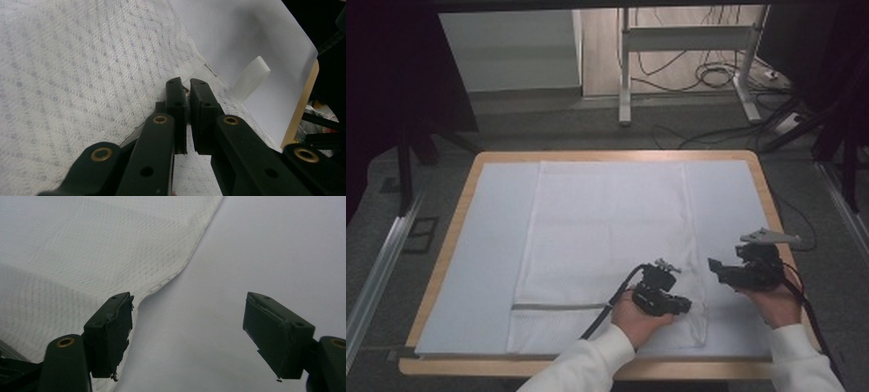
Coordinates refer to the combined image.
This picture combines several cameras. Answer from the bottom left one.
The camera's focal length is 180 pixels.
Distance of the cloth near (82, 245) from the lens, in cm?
22.8 cm.
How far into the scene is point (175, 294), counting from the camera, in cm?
18.3 cm.
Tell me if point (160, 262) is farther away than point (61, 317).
Yes.
